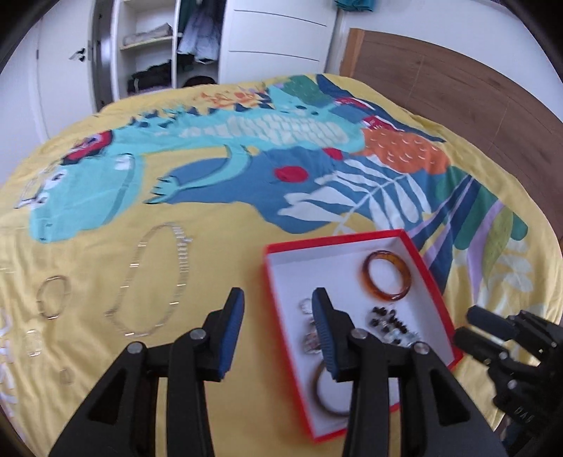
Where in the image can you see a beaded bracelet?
(387, 323)

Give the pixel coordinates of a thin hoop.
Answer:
(52, 299)

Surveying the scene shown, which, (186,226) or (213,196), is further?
(213,196)

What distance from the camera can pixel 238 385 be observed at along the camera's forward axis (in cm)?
16.4

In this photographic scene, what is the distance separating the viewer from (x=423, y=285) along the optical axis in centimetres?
23.7

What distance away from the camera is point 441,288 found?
245 millimetres

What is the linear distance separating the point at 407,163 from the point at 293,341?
0.47 m

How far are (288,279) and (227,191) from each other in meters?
0.17

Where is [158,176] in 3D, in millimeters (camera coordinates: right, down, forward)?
(-216, -109, 334)

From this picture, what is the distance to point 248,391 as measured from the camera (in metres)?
0.16

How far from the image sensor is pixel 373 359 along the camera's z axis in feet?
0.20

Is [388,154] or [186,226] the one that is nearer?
[186,226]

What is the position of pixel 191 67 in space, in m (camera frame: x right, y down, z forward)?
(-0.574, -1.110, 1.003)

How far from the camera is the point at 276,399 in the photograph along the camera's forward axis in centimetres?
16.0

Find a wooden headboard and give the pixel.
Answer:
[457,88]

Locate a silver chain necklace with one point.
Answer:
[158,281]

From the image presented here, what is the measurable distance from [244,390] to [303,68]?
64.34 inches

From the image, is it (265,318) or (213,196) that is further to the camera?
(213,196)

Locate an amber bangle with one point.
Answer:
[387,281]

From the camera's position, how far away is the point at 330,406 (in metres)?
0.16

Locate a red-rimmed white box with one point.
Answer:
(270,270)

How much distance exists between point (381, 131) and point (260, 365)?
0.63 m

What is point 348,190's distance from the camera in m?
0.36
